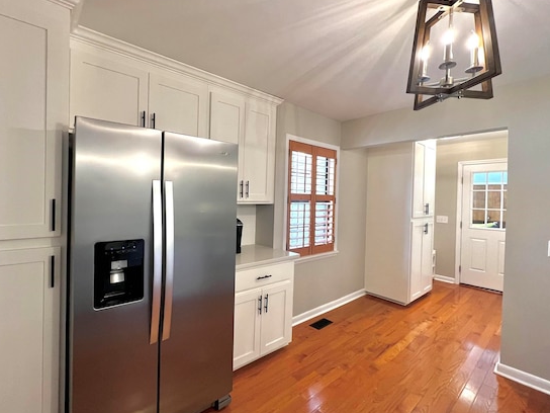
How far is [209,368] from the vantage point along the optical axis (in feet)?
5.86

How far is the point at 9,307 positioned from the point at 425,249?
4371 millimetres

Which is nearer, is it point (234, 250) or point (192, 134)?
point (234, 250)

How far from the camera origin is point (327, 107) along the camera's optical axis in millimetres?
3148

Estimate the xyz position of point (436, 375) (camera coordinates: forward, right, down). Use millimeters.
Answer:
(2412, 1292, 1359)

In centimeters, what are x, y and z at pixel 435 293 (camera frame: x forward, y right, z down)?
(446, 240, 130)

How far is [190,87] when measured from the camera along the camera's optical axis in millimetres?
2185

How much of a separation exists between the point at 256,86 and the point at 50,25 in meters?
1.58

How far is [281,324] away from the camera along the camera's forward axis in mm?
2563

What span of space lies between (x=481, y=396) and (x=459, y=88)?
2242mm

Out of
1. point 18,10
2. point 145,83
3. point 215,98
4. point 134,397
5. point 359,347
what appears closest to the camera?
point 18,10

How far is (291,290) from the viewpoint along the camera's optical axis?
265cm

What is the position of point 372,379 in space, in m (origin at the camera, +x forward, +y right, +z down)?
(2.32, 0.76, 1.36)

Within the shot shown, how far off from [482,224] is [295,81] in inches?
164

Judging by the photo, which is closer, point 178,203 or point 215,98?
point 178,203

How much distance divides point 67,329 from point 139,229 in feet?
1.92

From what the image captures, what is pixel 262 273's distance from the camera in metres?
2.35

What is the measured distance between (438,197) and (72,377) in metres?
5.54

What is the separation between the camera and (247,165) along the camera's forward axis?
263 cm

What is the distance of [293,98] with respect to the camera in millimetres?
2877

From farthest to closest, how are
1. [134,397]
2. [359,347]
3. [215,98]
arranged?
[359,347]
[215,98]
[134,397]

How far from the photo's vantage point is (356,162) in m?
3.95

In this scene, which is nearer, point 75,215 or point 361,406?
point 75,215
